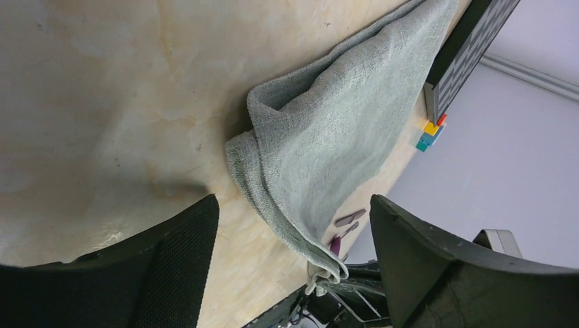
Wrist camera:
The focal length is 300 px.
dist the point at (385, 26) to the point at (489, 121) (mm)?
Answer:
812 millimeters
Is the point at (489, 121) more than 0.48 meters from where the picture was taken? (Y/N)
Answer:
Y
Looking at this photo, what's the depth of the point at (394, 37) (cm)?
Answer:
19.4 centimeters
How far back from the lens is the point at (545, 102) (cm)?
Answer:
79.5 centimeters
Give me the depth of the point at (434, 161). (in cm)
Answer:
88.0 centimeters
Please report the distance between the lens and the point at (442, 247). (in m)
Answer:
0.083 meters
